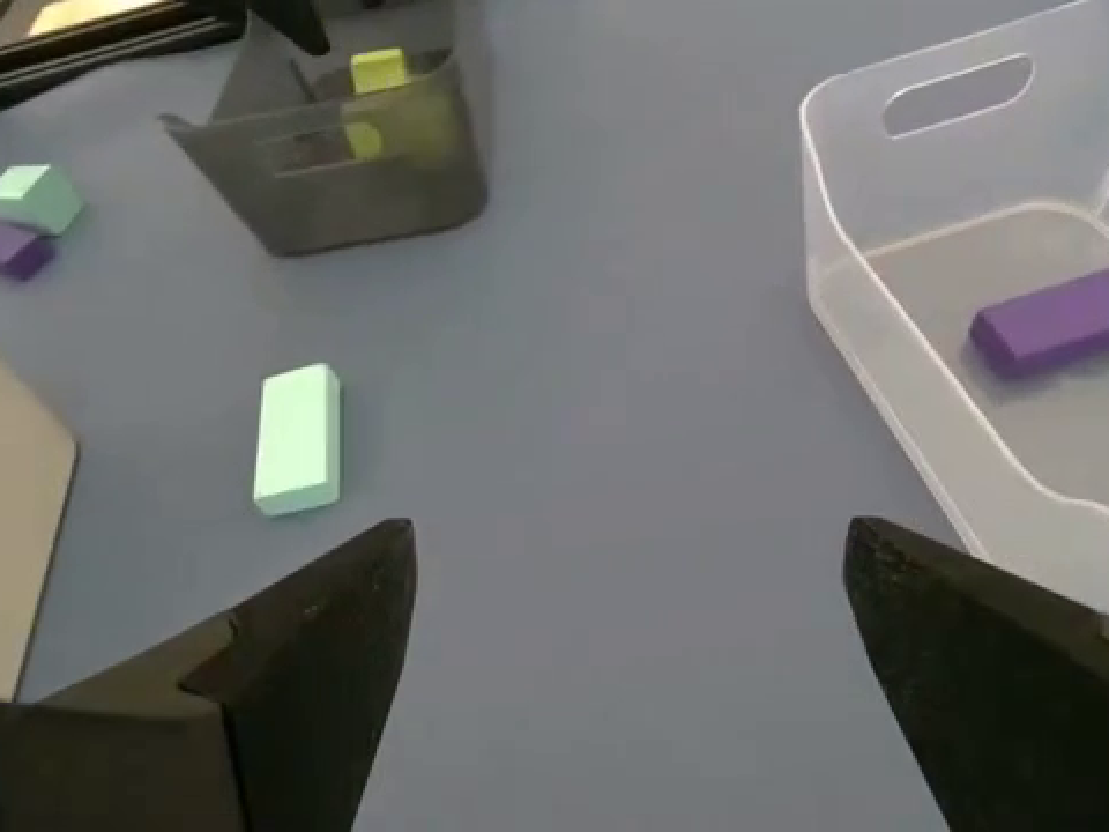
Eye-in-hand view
The purple bar at column 1096, row 310, compared to the teal bar at column 296, row 435, appears on the right side in the image.
With respect to the purple bar at column 1096, row 310, the teal cube at column 31, row 195 is positioned to the left in the frame.
toward the teal cube at column 31, row 195, the camera-relative depth direction for the purple bar at column 1096, row 310: farther
